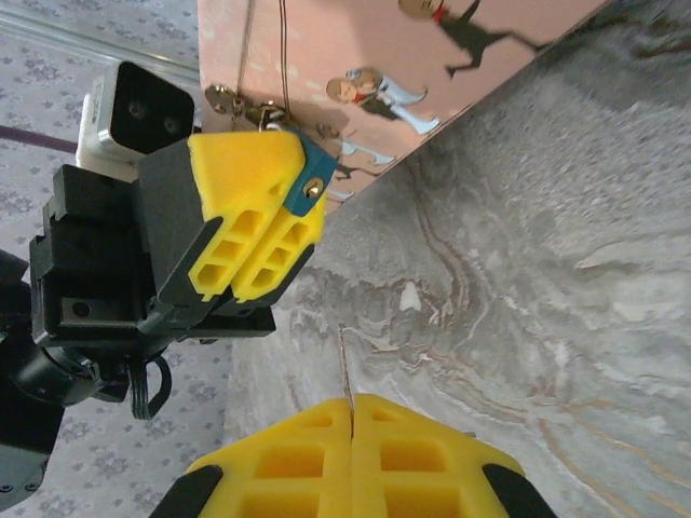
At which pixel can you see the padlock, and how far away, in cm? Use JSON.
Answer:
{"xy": [308, 193], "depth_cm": 14.8}

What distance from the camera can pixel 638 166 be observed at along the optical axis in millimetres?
138

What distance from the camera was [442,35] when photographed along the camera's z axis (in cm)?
10.7

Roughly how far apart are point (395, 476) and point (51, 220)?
15.5 centimetres

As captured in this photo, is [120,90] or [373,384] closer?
[120,90]

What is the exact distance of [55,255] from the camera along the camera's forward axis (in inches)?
5.60

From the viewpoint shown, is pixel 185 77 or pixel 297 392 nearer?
pixel 297 392

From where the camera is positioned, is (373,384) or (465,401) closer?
(465,401)

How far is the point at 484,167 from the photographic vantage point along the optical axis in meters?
0.206

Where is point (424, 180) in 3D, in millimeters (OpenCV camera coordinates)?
(46, -46, 252)

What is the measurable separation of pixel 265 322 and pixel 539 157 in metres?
0.141

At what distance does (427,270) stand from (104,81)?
182mm

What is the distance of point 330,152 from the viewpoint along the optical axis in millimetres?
177

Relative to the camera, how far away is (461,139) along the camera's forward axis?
0.224 m

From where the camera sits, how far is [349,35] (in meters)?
0.113

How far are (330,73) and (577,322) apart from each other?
0.396 feet

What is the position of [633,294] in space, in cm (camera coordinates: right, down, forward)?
(9.1, 1.1, 13.4)

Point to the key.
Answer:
[343, 362]

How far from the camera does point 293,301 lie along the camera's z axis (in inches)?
17.70
